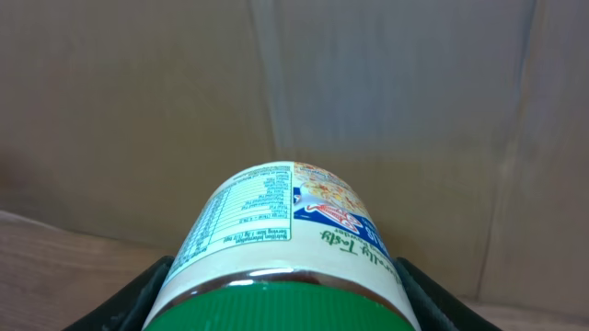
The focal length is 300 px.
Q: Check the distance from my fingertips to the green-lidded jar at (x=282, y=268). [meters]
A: Around 0.033 meters.
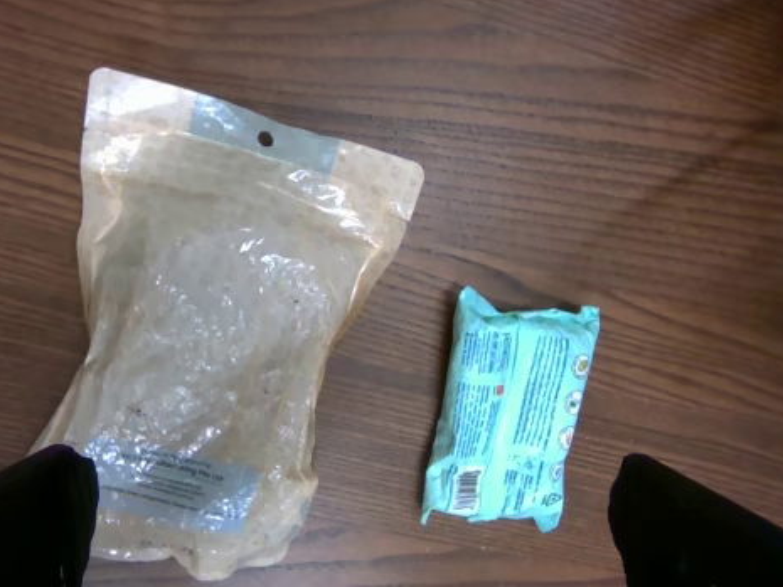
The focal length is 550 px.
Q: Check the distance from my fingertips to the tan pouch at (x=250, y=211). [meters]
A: Around 0.175 meters.
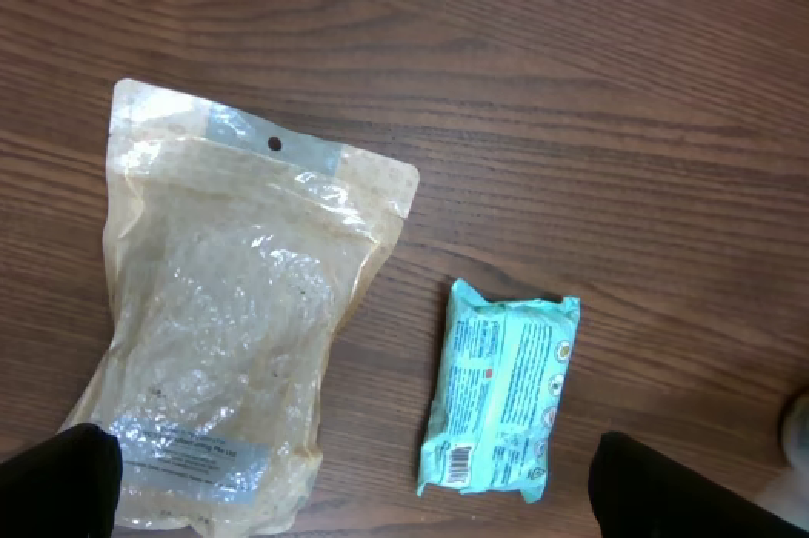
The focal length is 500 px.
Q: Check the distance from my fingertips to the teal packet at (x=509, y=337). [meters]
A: Around 0.201 meters.
